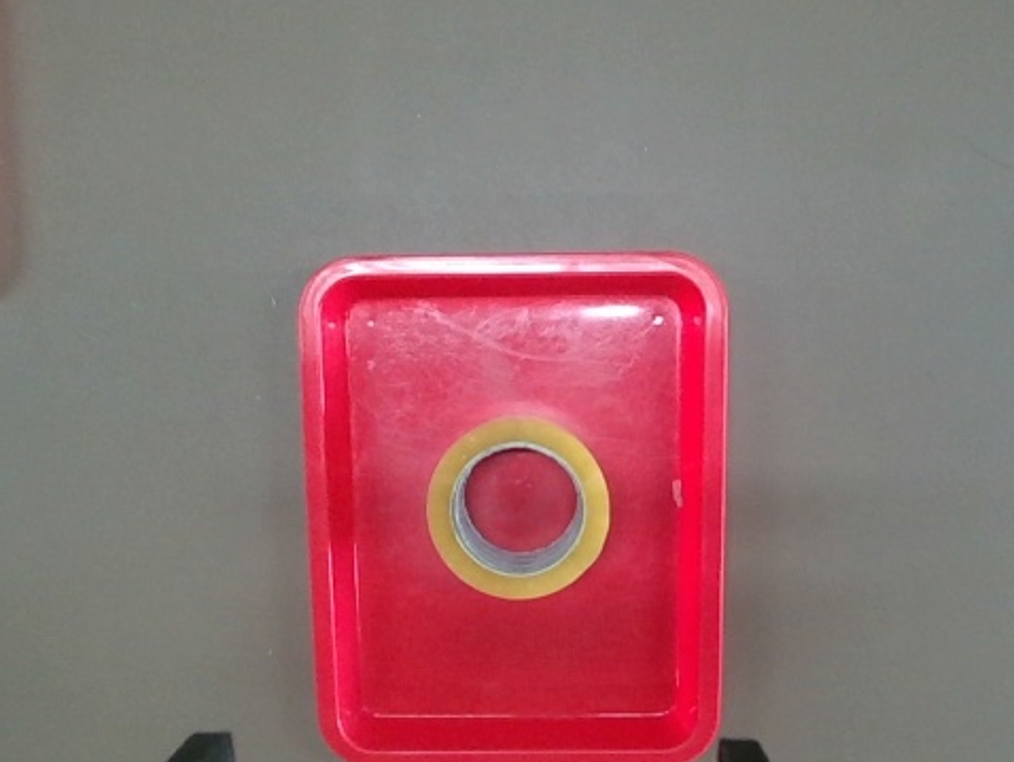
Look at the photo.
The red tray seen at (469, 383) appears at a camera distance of 54cm.
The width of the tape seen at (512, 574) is 11cm.
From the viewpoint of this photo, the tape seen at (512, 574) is 50cm away.
